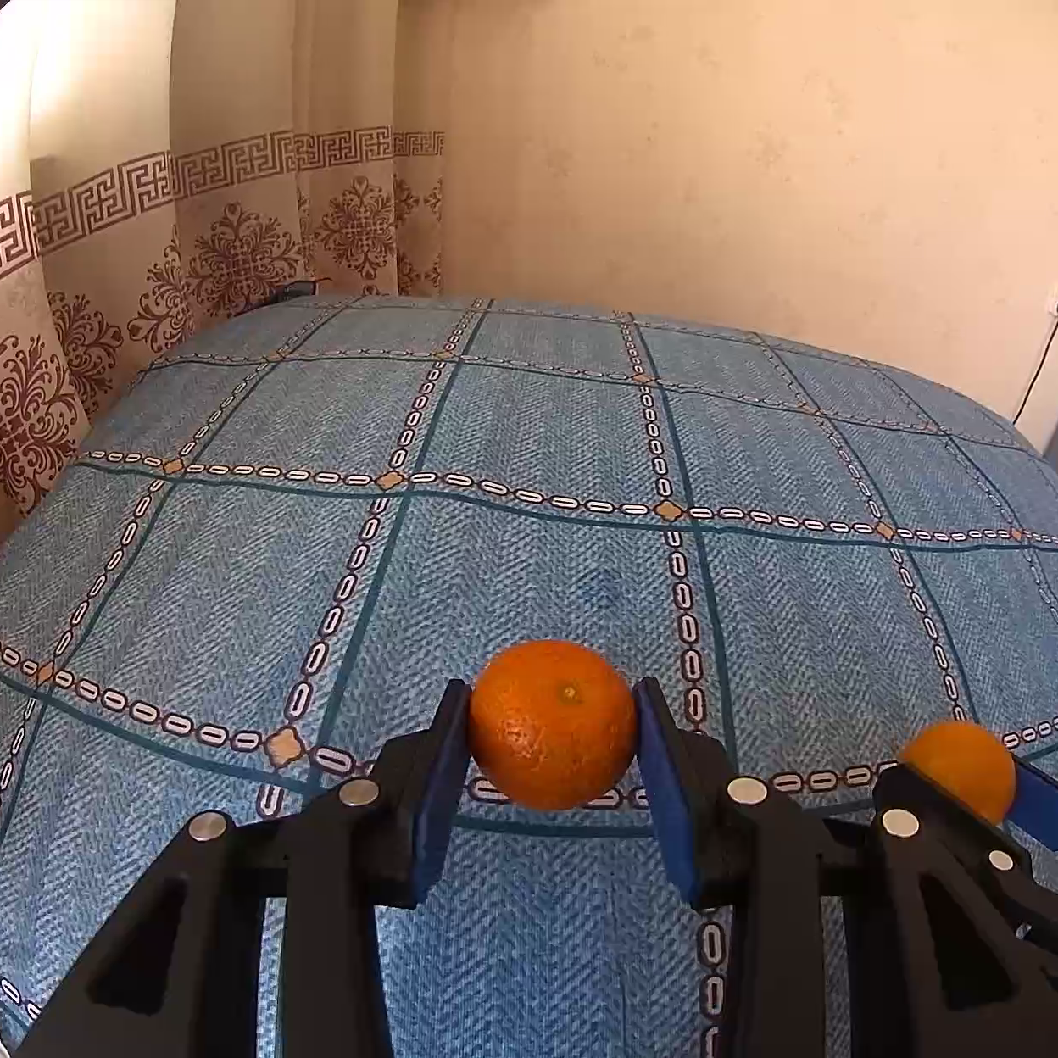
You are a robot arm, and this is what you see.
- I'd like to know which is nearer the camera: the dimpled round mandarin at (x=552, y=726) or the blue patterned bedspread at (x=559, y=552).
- The dimpled round mandarin is closest.
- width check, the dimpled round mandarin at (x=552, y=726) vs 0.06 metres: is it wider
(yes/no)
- no
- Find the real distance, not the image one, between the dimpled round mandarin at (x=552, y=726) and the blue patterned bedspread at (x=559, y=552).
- Close to 0.114 metres.
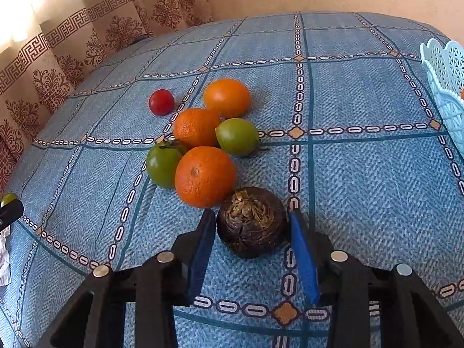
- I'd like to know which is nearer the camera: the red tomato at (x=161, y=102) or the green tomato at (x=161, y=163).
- The green tomato is closest.
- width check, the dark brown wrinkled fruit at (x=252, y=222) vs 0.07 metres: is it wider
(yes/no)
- no
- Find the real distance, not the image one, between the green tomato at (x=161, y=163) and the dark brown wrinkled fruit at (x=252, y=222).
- Close to 0.074 metres.
